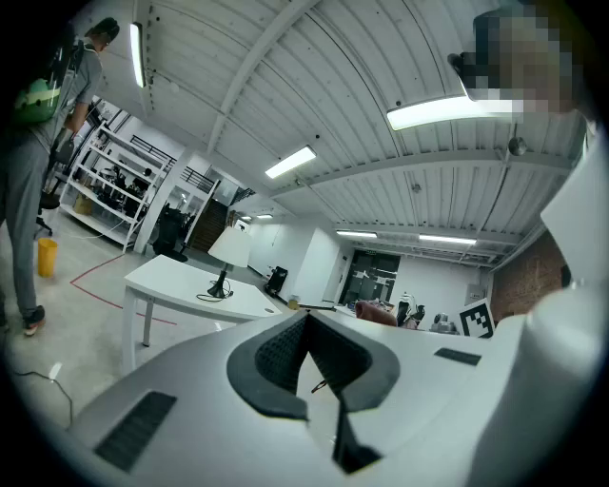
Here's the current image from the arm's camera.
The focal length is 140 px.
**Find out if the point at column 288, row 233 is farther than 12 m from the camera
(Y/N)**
N.

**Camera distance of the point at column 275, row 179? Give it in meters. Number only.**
3.39

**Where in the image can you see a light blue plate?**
No light blue plate in view.

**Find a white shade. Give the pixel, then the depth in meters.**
column 228, row 249, 0.64 m

